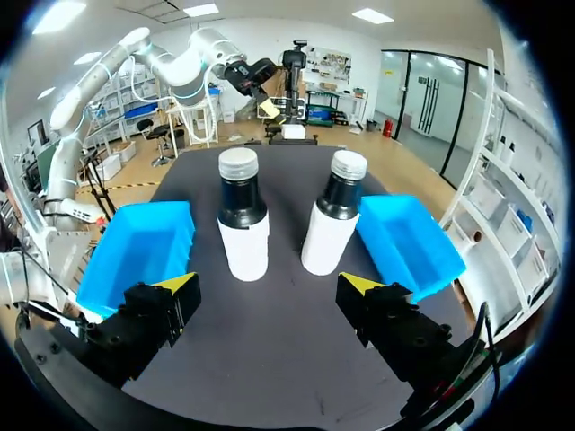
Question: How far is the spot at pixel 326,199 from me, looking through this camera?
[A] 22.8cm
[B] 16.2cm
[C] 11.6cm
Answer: A

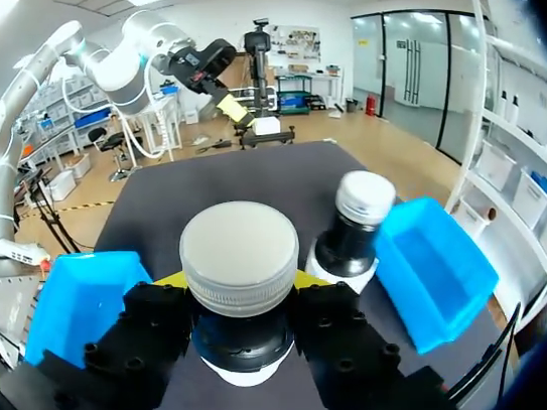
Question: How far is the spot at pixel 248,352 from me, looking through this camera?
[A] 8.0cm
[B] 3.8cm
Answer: A

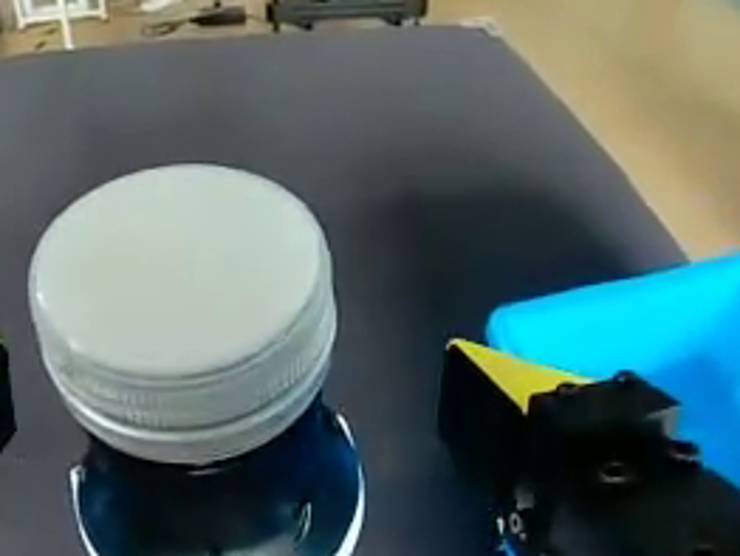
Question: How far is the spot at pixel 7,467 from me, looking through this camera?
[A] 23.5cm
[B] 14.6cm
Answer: A

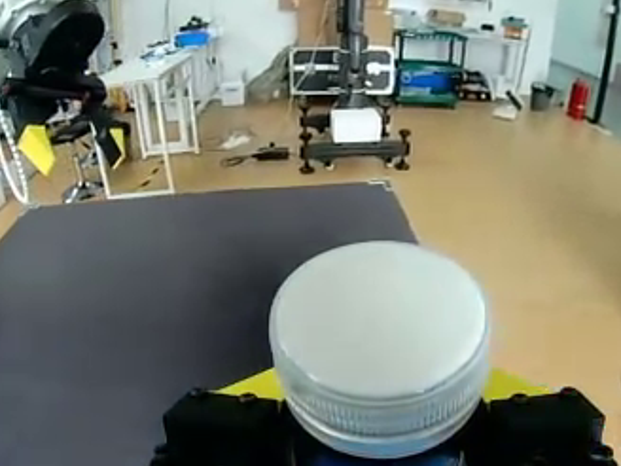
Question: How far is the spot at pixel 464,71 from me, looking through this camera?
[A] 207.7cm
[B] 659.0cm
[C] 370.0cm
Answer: C

